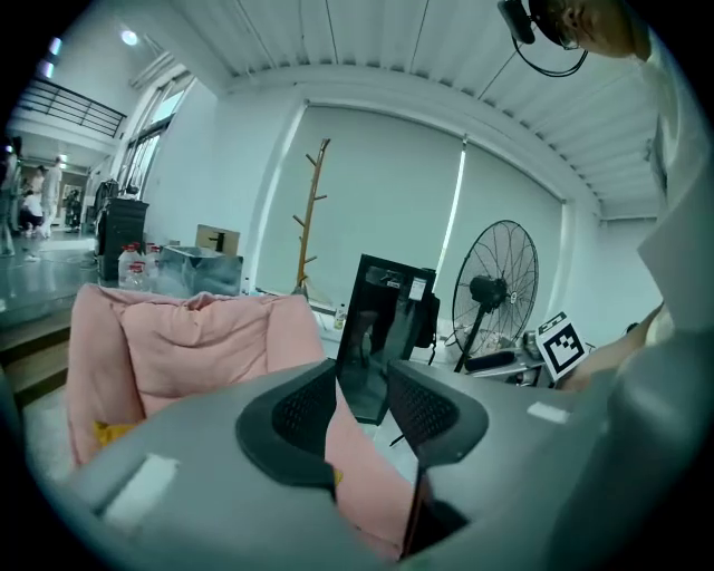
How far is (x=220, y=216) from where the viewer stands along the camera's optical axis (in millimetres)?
1234

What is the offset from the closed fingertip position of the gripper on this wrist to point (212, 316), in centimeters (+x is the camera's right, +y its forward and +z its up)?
(-35.5, 20.7, -3.2)

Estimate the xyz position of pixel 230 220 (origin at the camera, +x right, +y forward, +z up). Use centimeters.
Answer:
(-116.0, 124.1, 53.7)

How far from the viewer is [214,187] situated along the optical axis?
1194 mm

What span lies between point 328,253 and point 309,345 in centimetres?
110.8

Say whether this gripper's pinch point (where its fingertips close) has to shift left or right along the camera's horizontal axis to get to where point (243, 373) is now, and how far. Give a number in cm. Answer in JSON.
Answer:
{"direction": "left", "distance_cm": 30.6}

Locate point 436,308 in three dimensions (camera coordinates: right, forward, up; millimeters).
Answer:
(671, 1376, -248)

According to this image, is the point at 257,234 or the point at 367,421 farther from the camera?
the point at 257,234

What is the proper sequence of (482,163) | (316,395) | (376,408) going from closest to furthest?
1. (316,395)
2. (376,408)
3. (482,163)

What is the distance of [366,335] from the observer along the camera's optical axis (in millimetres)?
813

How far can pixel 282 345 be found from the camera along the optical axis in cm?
42.0

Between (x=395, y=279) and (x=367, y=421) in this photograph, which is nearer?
(x=395, y=279)

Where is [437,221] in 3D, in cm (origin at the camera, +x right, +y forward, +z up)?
(70.5, 139.0, 53.0)

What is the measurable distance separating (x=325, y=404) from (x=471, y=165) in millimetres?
2062

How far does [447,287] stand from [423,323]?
0.432 metres

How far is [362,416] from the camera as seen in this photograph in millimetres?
894

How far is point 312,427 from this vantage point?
0.265 feet

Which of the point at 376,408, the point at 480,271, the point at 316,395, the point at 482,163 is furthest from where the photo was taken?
the point at 482,163

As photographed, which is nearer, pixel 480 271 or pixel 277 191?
pixel 480 271

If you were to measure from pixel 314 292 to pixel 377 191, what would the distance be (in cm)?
103.3

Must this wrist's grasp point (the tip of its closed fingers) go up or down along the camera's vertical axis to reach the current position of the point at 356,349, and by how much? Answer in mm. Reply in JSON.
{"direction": "down", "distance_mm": 306}

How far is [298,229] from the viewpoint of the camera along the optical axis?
4.704 ft

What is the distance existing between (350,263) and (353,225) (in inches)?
13.07

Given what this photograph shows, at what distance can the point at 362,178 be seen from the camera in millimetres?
1357

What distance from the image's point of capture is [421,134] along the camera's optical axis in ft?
4.180

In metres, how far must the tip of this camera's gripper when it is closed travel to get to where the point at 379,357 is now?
0.811

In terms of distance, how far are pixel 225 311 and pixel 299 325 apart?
198mm
